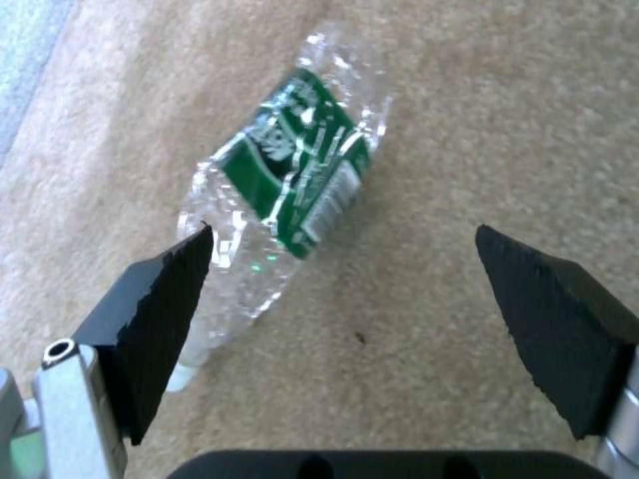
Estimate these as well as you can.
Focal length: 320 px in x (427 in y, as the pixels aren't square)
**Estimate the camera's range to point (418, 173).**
Close to 18.7 centimetres.

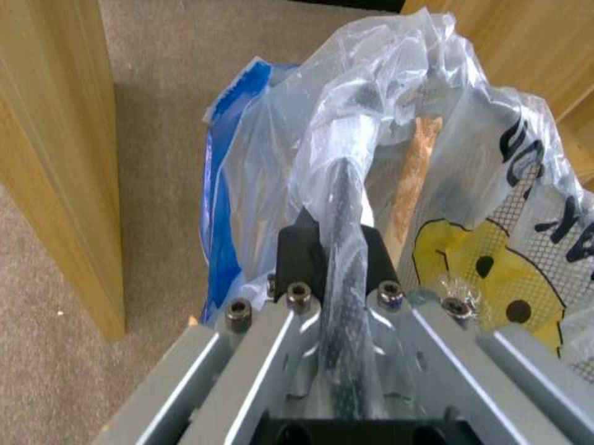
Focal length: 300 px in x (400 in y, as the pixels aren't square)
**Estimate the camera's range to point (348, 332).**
Close to 9.1 centimetres.

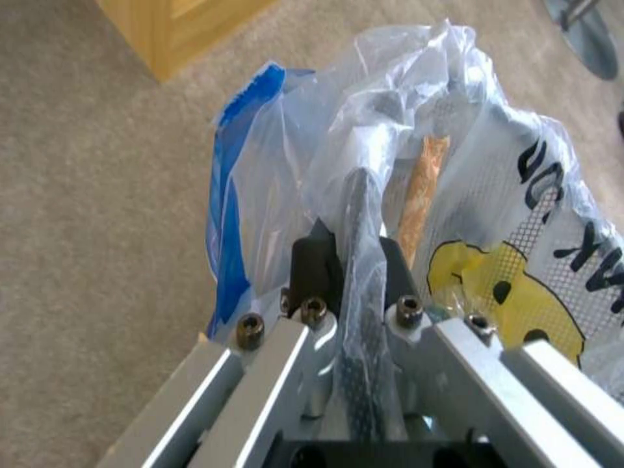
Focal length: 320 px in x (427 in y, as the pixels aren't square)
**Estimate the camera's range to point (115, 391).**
Close to 35.1 centimetres.

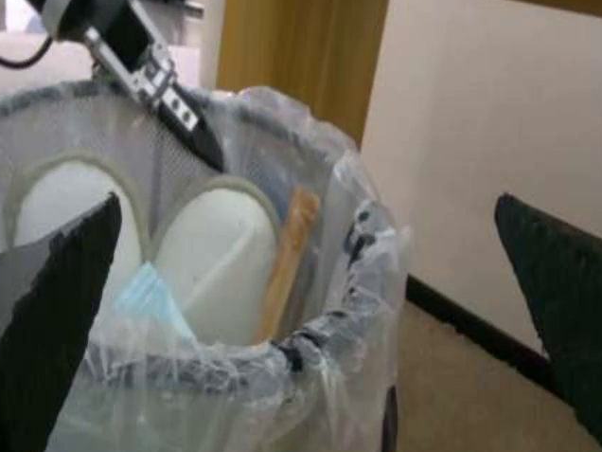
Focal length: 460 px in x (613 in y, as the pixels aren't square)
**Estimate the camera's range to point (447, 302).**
Close to 114.3 centimetres.

